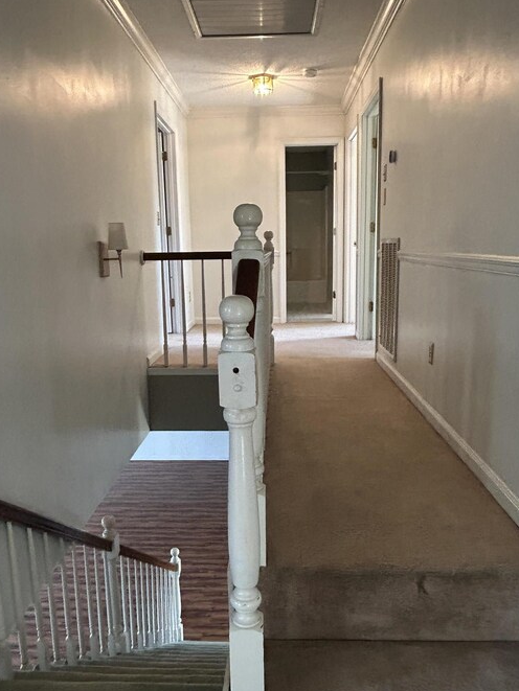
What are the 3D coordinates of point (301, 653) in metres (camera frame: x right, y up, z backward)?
(0.12, -0.87, -1.65)

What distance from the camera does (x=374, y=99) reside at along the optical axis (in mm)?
4753

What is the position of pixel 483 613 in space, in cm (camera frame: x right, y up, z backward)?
(65, -78, -171)

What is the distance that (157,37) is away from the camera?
4.61 m

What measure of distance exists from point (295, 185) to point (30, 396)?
26.5 ft

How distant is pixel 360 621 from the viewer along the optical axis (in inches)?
67.8

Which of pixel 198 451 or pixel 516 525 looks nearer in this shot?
pixel 516 525

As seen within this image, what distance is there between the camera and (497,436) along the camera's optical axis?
2.18 metres

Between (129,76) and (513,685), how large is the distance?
4356 millimetres

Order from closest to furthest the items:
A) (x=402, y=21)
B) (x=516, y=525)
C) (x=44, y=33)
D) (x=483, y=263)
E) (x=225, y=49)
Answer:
1. (x=516, y=525)
2. (x=483, y=263)
3. (x=44, y=33)
4. (x=402, y=21)
5. (x=225, y=49)

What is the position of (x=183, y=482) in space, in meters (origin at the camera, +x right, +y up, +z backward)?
(-0.80, -1.45, -6.22)

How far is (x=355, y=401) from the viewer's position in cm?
349

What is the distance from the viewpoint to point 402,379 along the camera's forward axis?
12.3 feet

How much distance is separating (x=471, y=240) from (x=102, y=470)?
7.92ft

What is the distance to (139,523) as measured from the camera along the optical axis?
17.9ft

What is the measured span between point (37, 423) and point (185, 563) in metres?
2.81

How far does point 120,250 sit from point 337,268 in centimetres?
394

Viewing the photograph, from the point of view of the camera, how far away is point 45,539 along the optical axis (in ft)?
8.32

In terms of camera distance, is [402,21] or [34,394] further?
[402,21]

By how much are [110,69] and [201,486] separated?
13.1ft

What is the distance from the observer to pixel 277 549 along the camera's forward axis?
1.82m

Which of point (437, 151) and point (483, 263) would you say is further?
point (437, 151)

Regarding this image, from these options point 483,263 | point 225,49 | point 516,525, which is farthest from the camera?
point 225,49
